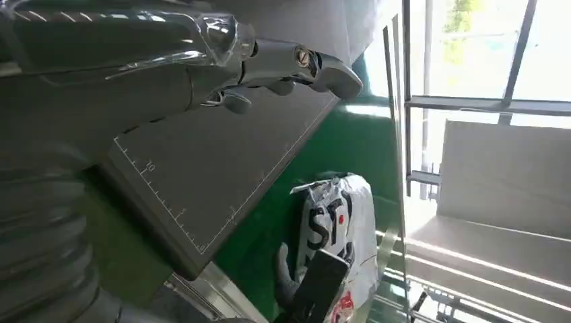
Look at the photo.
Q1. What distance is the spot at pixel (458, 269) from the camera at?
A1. About 3429 millimetres.

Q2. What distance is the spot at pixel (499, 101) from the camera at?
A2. About 2570 millimetres.

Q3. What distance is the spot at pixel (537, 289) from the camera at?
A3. About 3048 millimetres.

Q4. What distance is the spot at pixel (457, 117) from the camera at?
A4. About 2806 millimetres.

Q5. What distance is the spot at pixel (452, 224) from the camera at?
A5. About 3561 millimetres.

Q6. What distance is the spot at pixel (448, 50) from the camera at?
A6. About 2620 millimetres.

